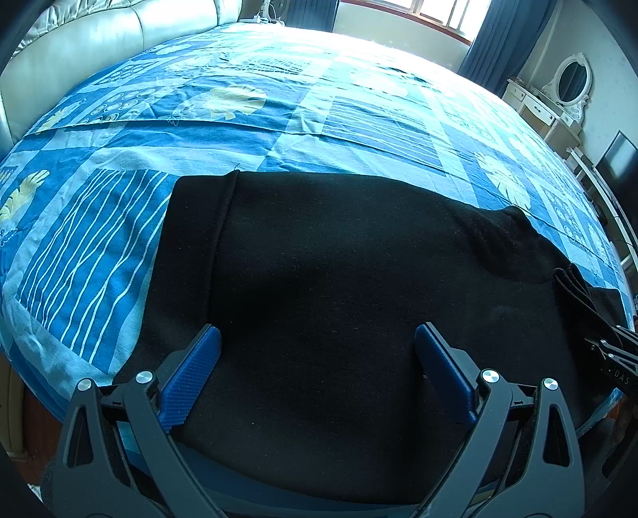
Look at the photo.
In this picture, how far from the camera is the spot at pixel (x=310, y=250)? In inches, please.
4.7 in
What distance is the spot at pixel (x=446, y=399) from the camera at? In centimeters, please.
7.2 cm
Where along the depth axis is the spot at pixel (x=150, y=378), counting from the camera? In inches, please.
2.4 in
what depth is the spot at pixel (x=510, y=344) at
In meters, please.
0.124 m
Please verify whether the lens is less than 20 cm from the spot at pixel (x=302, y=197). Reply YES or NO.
YES
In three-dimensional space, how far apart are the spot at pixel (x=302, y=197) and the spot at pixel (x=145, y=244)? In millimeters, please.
110 mm
